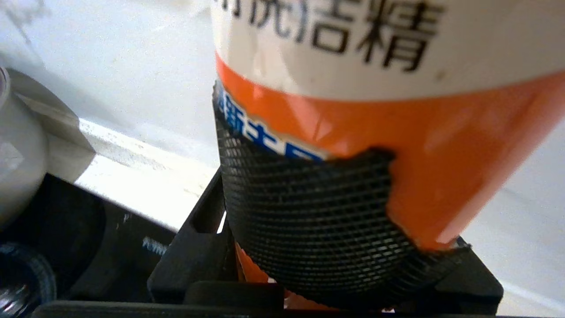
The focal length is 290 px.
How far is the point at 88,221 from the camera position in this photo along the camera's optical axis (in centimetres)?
33.2

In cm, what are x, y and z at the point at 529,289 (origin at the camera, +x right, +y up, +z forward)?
(23.8, -12.3, 27.5)

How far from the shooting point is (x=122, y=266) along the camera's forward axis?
0.993 ft

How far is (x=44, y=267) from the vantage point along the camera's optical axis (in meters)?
0.302

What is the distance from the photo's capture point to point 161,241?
0.314m

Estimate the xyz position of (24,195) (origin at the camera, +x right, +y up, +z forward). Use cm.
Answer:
(-28.3, -3.7, 31.1)

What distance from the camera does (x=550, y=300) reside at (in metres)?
0.273

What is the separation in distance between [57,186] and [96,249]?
11.1 cm

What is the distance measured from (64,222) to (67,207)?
0.067ft

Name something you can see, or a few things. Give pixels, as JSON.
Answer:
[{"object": "detergent bottle", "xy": [375, 111]}]

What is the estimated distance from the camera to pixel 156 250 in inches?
12.15

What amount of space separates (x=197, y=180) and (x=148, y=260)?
0.105m

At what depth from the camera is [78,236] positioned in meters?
0.323

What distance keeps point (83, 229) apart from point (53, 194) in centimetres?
7.0

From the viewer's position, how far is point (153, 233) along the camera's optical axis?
12.58 inches
